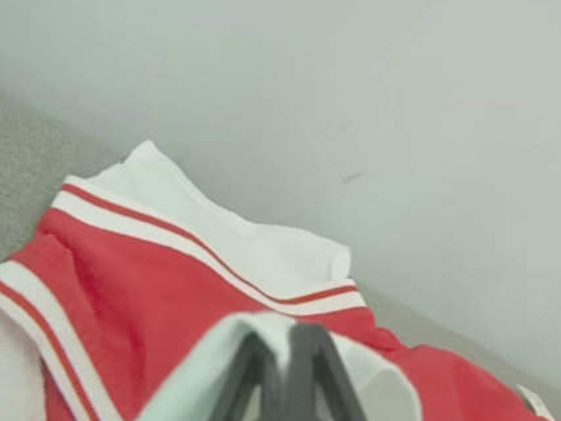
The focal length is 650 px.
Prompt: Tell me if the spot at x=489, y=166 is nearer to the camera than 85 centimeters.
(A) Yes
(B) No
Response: A

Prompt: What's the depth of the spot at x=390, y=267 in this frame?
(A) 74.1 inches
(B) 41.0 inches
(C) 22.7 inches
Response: C

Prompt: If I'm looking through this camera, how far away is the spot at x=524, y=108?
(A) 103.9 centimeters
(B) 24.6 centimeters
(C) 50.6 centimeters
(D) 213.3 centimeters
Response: C

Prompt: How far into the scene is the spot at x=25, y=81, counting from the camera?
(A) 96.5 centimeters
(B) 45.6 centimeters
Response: B

